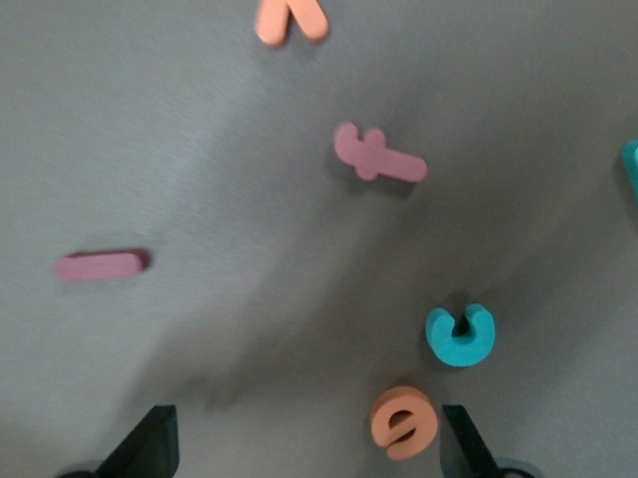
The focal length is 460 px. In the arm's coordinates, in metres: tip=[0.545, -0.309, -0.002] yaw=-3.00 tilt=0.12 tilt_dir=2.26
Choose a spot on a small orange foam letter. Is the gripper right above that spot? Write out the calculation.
Small orange foam letter: pixel (403, 417)
Going straight down, the gripper lands at: (310, 403)
Gap right in the image ≈ 0.035 m
Gap up in the image ≈ -0.006 m
Image right, in the arm's axes = (cos(yaw), sin(yaw)) = (cos(-3.00), sin(-3.00)) = (-0.990, -0.141)
Image up, in the arm's axes = (-sin(yaw), cos(yaw)) = (0.141, -0.990)
Move = gap right × image right + gap up × image up = 0.035 × (-0.990, -0.141) + (-0.006) × (0.141, -0.990) = (-0.035, 0.001) m
Target = tip + move = (0.545, -0.309) + (-0.035, 0.001) = (0.510, -0.308) m
Distance to move = √((-0.035)² + 0.001²) = 0.035 m
Lined up (within 0.02 m)? 0.035 ≥ 0.02, so no
